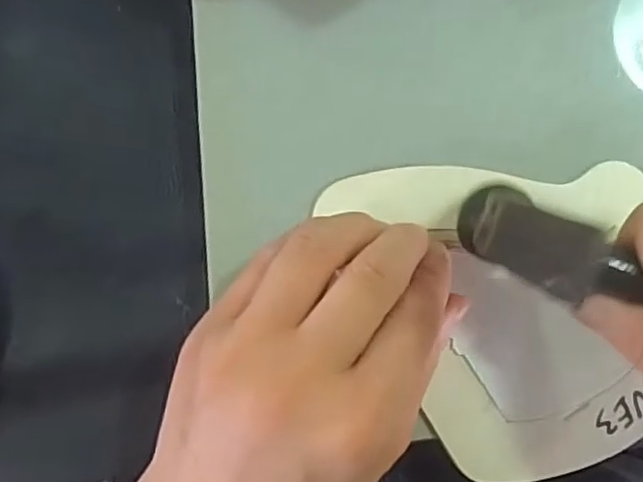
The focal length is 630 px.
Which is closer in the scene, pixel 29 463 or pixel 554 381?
pixel 554 381

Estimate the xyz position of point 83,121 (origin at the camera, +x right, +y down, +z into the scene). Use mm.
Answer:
(-90, -50, 284)

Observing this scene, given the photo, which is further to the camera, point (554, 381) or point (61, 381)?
point (61, 381)

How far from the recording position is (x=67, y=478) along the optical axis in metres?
0.273

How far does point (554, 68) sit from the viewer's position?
9.36 inches

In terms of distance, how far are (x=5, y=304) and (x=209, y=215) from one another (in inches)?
3.45

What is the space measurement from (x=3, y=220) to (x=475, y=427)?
198 millimetres

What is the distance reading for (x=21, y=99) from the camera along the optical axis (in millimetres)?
284

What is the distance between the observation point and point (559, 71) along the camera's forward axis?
0.237m

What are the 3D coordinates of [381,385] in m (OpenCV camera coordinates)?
(0.020, 0.041, 0.187)

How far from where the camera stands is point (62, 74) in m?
0.283

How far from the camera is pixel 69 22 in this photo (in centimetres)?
28.0

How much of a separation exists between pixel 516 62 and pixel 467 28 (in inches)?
0.95

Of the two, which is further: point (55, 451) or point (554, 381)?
point (55, 451)

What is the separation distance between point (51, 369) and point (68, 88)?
0.110 meters

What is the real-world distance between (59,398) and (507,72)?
0.215 m

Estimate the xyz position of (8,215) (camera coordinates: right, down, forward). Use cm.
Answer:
(-11.4, -1.2, 28.2)

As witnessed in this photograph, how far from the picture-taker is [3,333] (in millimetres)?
281

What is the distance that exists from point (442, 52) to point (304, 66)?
5.5cm

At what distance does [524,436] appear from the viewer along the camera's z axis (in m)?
0.236

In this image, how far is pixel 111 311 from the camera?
0.920 feet
